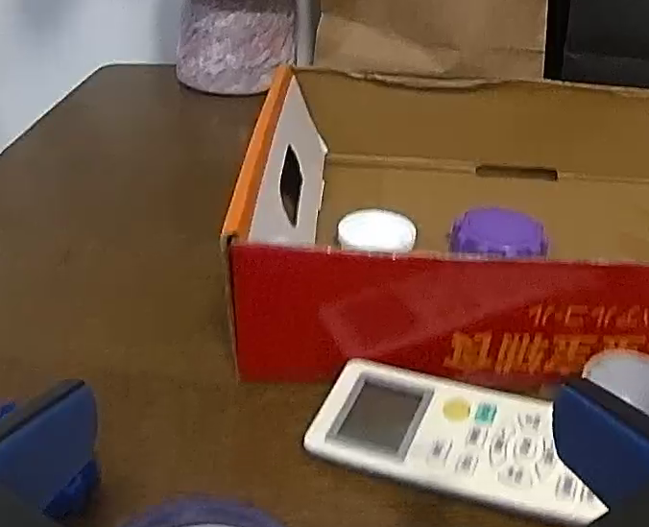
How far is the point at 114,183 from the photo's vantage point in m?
0.46

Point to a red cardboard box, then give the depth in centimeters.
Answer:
(570, 326), 27.6 centimeters

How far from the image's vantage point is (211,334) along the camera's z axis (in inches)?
12.94

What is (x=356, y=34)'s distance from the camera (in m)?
0.61

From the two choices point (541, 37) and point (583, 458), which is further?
point (541, 37)

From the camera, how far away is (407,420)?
264 millimetres

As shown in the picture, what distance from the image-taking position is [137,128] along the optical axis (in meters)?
0.54

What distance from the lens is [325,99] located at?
46.2cm

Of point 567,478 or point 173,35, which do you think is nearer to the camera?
point 567,478

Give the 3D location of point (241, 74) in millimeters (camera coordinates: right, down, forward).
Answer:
(-71, -160, 593)

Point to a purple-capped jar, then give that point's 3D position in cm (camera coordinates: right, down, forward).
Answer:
(498, 232), at (9.3, -1.6, 37.7)

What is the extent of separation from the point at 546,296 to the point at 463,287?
34 mm

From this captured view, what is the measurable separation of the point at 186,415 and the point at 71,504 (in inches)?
2.65

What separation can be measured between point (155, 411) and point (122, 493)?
46mm

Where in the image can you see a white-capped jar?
(377,230)

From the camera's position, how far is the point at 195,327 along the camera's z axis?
1.096 ft

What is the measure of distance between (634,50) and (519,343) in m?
0.38

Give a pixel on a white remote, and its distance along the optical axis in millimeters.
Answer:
[455, 442], 252 millimeters

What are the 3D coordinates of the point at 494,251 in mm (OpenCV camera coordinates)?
(89, -6, 369)

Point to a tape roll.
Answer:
(633, 384)

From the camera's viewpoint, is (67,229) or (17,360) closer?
(17,360)

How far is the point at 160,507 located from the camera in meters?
0.23
